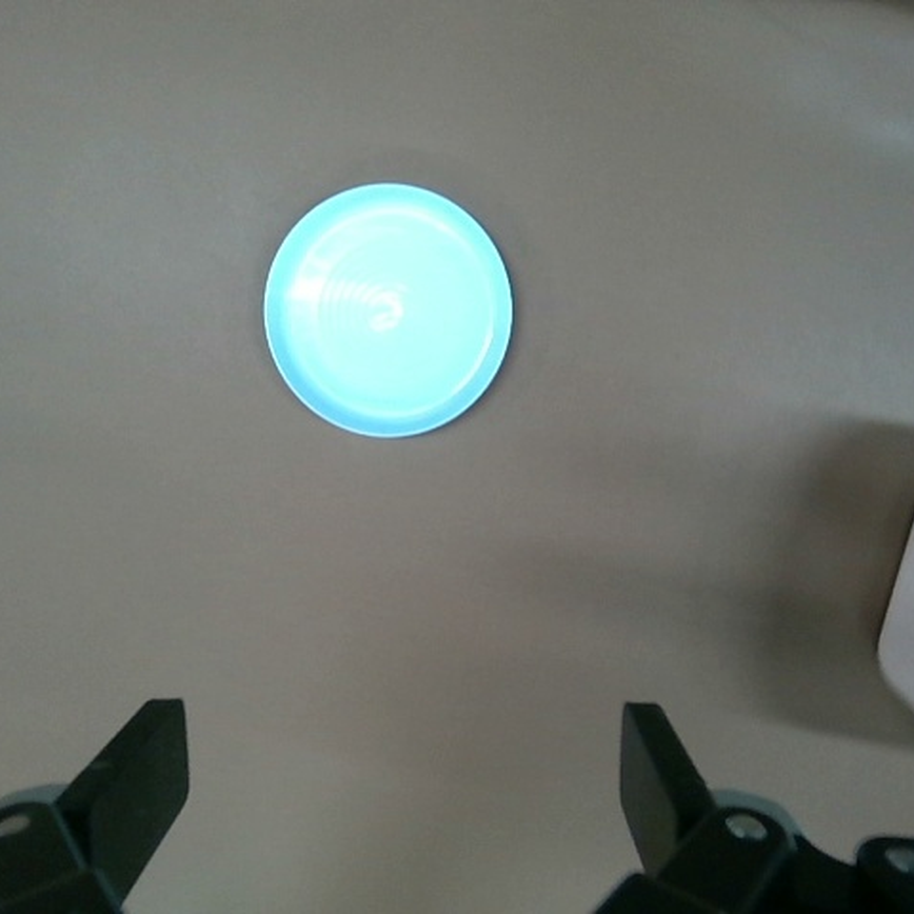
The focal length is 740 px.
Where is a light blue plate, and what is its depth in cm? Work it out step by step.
Position in the image: (387, 286)
Edges: (388, 185), (388, 437)
Size in pixels = 437 − 185 = 252 px
Real size ≈ 18.5 cm
Depth = focal length × real size / size in pixels = 740 × 18.5 / 252 = 54.3 cm
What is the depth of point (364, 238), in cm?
54.9
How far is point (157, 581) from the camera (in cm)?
60.4
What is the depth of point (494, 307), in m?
0.548
